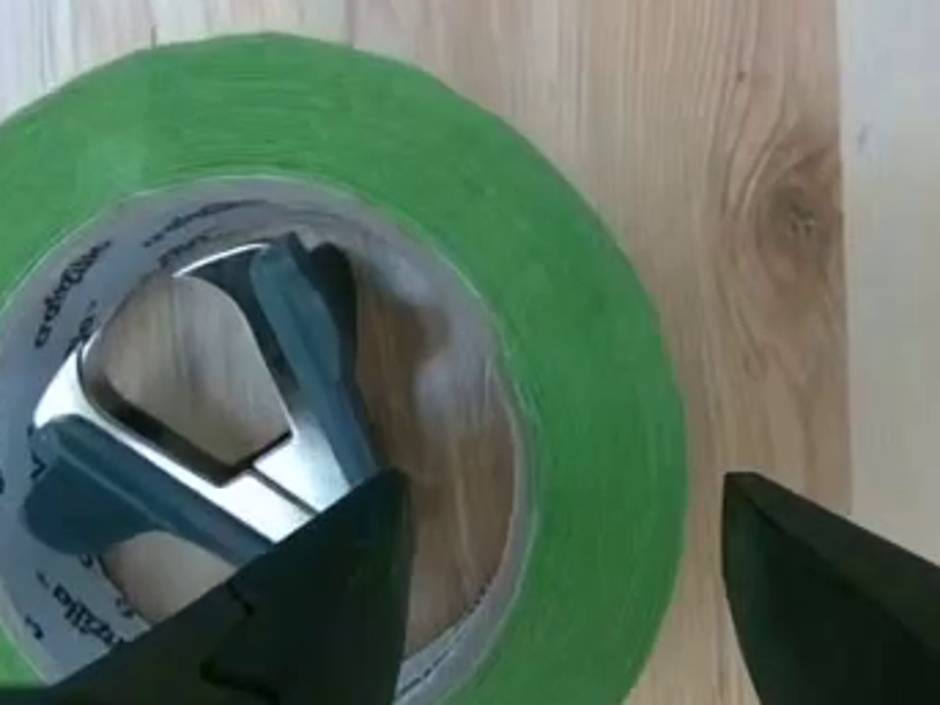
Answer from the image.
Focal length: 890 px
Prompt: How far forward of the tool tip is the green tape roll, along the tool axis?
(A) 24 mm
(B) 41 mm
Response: (A)

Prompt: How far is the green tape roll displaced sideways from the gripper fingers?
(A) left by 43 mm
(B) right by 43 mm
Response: (A)

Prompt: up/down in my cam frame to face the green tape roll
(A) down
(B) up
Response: (B)

